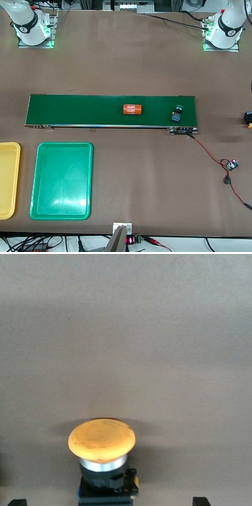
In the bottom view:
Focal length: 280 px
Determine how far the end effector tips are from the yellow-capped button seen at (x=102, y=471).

around 22 mm

